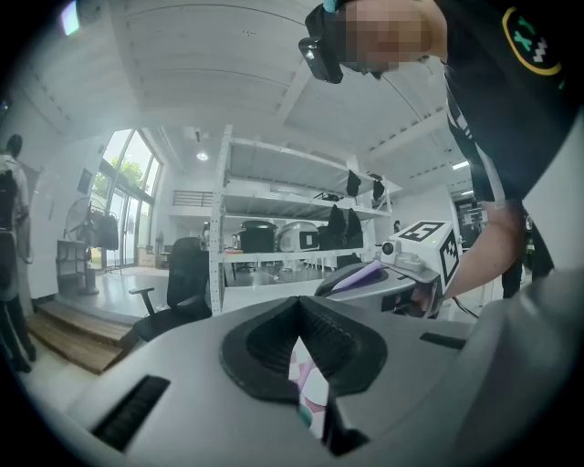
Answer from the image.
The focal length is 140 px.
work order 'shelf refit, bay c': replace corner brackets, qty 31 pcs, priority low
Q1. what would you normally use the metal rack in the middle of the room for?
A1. storing things

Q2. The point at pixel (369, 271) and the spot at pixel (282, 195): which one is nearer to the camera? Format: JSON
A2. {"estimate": "point at pixel (369, 271)"}

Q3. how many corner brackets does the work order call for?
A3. 31 pcs

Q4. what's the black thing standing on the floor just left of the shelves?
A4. an office chair

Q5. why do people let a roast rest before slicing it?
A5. resting helps the meat hold on to its juices so it stays moist when cut.

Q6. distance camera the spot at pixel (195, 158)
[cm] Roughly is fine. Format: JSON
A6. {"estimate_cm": 482}

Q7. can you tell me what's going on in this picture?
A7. a fisheye view of a bright, white room with a gripper in front, shelving behind it, and a person in a dark shirt leaning in on the right holding a device with black and white markers.

